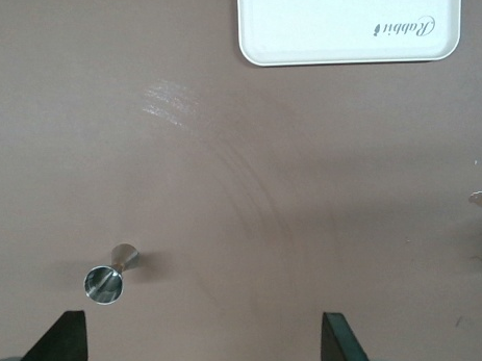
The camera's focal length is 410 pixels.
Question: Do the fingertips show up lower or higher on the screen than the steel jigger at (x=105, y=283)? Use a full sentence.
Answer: The fingertips are lower in the picture.

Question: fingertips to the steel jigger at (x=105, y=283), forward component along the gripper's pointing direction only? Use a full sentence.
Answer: Measured along the approach axis, the fingertips are short of the steel jigger at (x=105, y=283) by 12.7 inches.

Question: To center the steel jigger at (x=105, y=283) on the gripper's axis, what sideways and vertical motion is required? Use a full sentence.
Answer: It's 5.6 inches left and 3.5 inches down in the gripper's frame.

